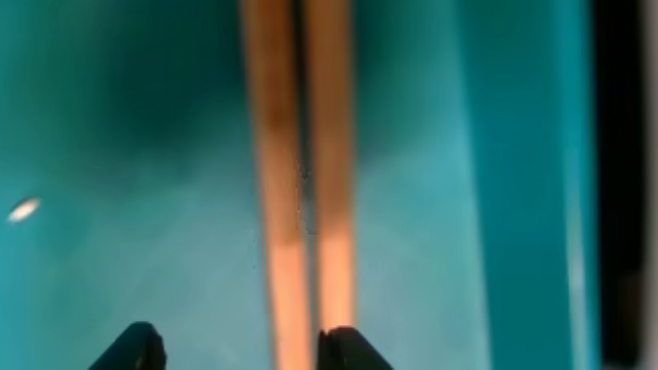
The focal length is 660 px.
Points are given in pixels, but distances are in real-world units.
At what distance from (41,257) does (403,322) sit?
0.072 metres

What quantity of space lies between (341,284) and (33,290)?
60 mm

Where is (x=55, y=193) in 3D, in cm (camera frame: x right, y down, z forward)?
(-5.1, 0.2, 11.7)

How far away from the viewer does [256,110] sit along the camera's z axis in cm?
11.5

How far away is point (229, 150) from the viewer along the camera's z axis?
0.118m

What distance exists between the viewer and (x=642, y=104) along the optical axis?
124 mm

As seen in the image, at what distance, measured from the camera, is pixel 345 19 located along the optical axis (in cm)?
11.0

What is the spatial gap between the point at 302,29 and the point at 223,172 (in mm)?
30

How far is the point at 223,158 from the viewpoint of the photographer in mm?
118

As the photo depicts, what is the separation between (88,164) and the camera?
11.5cm

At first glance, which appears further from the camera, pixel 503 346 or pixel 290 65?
pixel 503 346

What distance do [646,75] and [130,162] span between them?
93 millimetres

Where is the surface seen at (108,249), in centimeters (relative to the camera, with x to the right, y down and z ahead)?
(-4.2, 1.2, 12.2)

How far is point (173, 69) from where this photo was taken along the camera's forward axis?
0.111 meters

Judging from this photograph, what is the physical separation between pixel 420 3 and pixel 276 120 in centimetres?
3.2

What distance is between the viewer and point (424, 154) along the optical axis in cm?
12.2

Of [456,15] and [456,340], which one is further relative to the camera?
[456,340]

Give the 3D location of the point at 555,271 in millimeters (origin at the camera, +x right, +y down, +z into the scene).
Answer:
(38, 14, 120)

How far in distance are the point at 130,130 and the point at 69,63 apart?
0.016 metres

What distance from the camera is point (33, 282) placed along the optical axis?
0.123 m

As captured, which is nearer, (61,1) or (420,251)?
(61,1)
